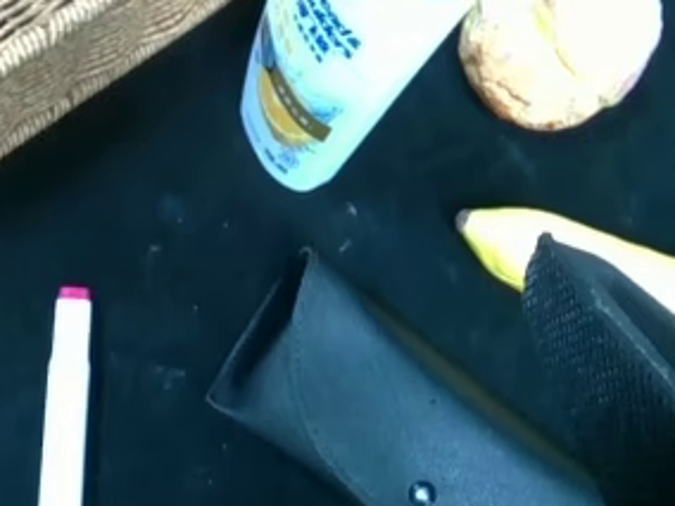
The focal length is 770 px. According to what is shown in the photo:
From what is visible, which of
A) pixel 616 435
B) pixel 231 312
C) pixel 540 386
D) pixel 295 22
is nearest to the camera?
pixel 616 435

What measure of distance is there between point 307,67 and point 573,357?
0.535ft

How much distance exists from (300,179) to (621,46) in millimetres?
136

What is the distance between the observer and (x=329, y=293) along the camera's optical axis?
0.940 ft

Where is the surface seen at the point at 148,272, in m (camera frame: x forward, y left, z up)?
(0.306, 0.077, -0.008)

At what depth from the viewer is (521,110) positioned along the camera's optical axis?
0.35 meters

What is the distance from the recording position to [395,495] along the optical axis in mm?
282

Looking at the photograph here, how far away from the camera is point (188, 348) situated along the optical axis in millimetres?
303

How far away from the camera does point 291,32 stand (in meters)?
0.25

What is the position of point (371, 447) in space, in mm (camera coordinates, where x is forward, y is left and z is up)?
(281, -12, -70)

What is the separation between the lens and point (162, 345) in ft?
0.98

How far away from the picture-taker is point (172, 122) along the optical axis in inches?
12.86

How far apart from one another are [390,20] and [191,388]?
0.16 metres

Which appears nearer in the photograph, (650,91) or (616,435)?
(616,435)

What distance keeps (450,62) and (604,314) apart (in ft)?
0.93

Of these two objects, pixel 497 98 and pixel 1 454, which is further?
pixel 497 98

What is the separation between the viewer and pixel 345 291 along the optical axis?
0.949 ft
